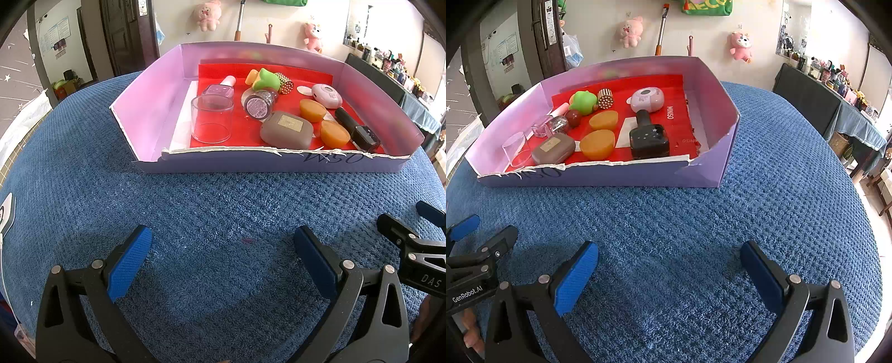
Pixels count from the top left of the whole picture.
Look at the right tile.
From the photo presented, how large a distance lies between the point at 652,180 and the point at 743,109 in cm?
21.2

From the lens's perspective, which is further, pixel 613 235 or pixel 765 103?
pixel 765 103

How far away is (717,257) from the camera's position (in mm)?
107

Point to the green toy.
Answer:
(582, 101)

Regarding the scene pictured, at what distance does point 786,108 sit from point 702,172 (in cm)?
31.7

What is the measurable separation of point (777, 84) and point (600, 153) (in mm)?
1521

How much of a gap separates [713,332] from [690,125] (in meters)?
0.20

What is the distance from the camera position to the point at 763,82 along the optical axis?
101.8 centimetres

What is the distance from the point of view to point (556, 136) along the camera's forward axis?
0.16m

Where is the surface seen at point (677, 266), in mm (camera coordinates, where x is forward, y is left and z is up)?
(104, -5, -47)

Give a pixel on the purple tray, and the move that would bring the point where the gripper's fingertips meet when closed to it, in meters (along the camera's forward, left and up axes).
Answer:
(602,176), offset (-0.009, 0.051, 0.049)

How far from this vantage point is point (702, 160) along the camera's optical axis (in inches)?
4.25

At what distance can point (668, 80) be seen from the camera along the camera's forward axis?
0.800 ft

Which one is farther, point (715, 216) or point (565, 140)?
point (565, 140)

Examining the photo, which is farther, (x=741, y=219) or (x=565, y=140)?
(x=565, y=140)

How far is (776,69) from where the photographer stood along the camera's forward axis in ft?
2.94

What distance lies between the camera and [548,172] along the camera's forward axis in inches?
4.31

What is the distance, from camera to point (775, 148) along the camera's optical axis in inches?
6.98

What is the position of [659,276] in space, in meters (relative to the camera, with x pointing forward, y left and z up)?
(0.100, 0.006, -0.053)
